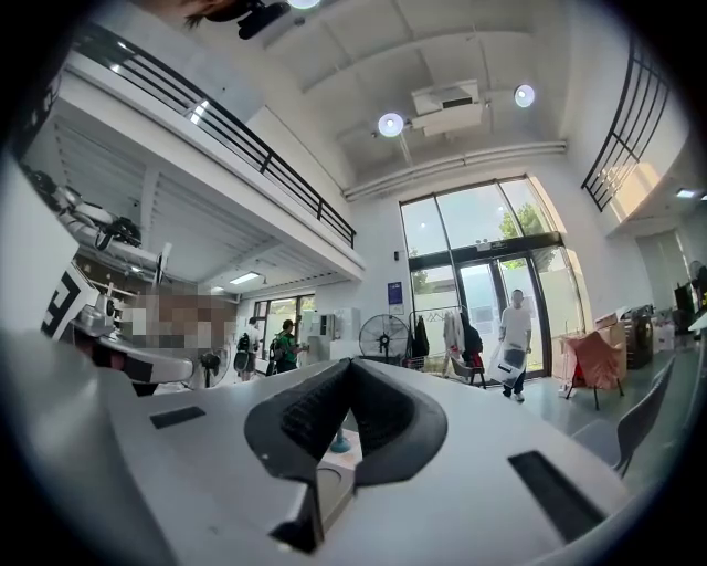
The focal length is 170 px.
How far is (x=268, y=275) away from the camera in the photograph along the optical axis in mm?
4379

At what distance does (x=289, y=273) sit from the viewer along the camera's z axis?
14.035 feet

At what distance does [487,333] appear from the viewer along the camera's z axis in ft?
8.690

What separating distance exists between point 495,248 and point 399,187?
289.7 cm

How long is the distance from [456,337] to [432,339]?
2.079ft

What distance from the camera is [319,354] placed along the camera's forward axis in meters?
3.413

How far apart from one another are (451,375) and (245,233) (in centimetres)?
411.5

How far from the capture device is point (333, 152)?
389.2 cm

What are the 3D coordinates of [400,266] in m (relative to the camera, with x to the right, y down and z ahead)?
(1.046, -0.293, 3.604)

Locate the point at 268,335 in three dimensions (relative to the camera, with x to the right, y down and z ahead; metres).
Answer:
(-2.873, 1.892, 5.218)

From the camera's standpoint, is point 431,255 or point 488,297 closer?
point 488,297

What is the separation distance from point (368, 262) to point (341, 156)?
125.24 inches

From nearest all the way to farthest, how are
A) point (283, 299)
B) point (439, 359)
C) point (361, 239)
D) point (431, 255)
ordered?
1. point (439, 359)
2. point (431, 255)
3. point (361, 239)
4. point (283, 299)

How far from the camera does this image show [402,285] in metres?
3.460

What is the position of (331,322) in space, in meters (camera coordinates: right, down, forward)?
(-0.452, 0.901, 3.502)

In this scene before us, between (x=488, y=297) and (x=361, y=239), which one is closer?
(x=488, y=297)

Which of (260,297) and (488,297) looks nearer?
(488,297)

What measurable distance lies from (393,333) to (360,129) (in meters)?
4.812

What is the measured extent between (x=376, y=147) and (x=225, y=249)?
455.7 cm

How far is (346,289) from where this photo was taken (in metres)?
4.084

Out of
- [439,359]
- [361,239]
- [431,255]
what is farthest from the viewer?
[361,239]

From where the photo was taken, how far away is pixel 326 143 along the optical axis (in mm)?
3616

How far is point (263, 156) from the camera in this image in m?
2.013
